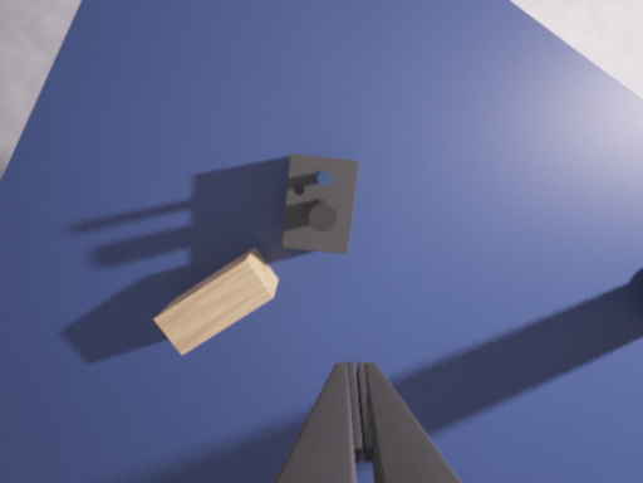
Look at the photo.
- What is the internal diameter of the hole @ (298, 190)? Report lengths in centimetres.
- 1.0 centimeters.
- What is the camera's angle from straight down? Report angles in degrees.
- 11 degrees.
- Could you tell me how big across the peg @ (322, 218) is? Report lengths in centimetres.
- 2.1 centimeters.
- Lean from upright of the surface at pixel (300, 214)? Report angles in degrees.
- 90 degrees.
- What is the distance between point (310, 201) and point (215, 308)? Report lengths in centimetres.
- 12.7 centimeters.
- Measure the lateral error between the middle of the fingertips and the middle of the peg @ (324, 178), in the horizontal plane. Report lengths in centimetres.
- 5.5 centimeters.
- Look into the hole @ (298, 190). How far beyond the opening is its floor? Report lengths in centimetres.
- 0.4 centimeters.
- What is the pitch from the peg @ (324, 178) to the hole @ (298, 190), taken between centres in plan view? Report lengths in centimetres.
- 2.2 centimeters.
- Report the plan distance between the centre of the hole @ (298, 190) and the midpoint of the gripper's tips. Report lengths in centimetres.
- 5.0 centimeters.
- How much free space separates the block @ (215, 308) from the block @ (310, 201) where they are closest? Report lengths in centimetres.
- 3.0 centimeters.
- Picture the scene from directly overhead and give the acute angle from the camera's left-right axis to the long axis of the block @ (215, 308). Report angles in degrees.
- 33 degrees.
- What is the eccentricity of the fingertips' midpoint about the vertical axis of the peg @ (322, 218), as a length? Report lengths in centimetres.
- 2.7 centimeters.
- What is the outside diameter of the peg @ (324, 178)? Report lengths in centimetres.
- 0.9 centimeters.
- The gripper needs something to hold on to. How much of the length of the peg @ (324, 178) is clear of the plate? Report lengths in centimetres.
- 6.0 centimeters.
